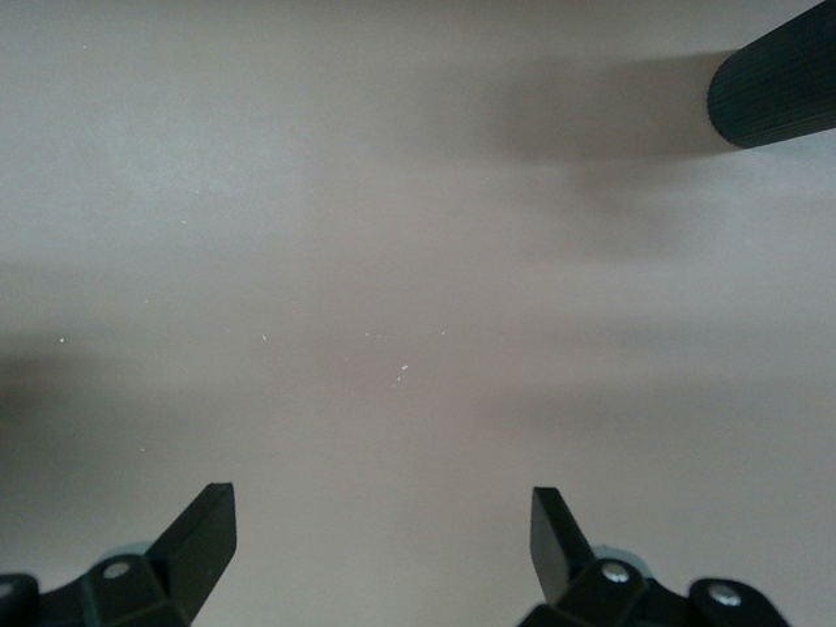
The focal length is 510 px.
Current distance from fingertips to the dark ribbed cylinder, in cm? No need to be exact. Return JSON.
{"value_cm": 45}
